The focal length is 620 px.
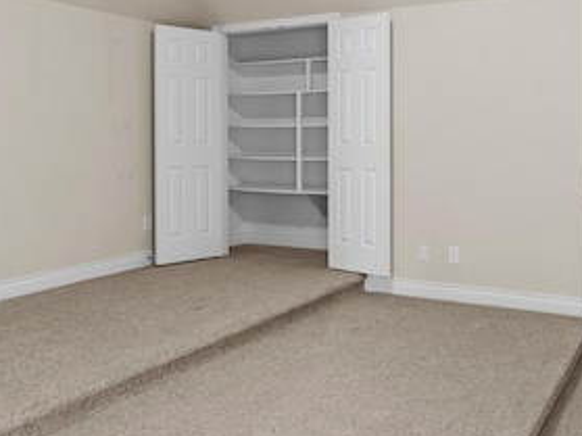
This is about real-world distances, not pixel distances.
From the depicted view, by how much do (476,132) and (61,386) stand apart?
2975 millimetres

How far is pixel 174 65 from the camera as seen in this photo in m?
5.44

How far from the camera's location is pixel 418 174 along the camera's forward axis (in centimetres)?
467

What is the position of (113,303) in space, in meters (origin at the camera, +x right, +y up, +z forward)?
(-1.13, -0.54, 4.48)

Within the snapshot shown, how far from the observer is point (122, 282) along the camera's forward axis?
5.08 meters

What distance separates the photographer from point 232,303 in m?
4.33

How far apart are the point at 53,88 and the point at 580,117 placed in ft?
12.5

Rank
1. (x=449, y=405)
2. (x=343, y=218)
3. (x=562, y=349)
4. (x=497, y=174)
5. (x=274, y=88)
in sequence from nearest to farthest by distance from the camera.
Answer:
(x=449, y=405) < (x=562, y=349) < (x=497, y=174) < (x=343, y=218) < (x=274, y=88)

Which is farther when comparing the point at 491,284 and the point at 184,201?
the point at 184,201

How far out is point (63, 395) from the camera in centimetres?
301

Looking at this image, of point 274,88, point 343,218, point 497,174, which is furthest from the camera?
point 274,88

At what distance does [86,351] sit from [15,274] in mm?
1568

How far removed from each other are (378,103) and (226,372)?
231 cm

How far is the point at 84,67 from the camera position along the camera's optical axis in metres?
5.04

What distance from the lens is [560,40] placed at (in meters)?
3.89

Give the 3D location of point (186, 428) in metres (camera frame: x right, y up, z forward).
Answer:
(-0.42, -0.88, 2.90)

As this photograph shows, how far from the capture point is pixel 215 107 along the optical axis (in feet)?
18.8

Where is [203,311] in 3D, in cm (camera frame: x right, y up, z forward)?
(-52, -57, 416)

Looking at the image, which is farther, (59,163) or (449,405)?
(59,163)

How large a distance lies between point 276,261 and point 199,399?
257 cm

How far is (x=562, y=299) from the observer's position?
4.14 metres

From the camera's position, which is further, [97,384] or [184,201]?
[184,201]

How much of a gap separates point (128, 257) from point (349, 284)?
1.91 m
